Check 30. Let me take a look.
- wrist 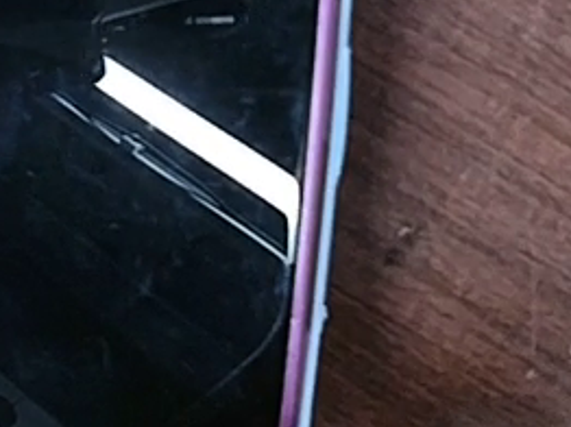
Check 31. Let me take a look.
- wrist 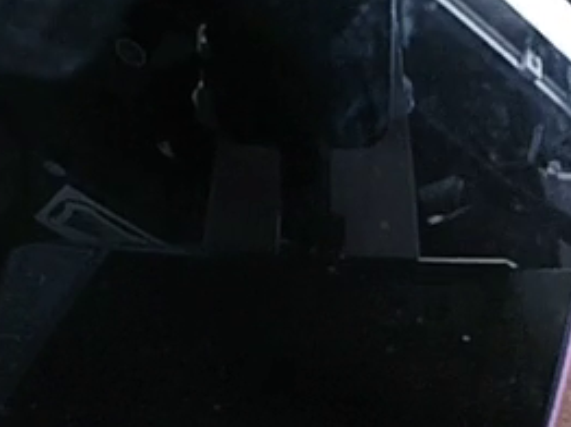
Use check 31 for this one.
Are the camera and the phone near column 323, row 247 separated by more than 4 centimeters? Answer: yes
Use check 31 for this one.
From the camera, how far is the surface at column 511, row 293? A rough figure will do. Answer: 9 centimeters
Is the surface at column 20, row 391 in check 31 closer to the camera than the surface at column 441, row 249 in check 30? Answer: yes
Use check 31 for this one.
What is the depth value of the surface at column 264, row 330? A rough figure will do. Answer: 9 centimeters
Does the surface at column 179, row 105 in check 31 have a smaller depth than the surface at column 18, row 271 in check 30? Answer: yes
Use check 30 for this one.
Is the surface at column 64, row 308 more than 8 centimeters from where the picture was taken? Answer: yes
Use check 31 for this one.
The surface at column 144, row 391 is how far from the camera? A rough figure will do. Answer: 9 centimeters
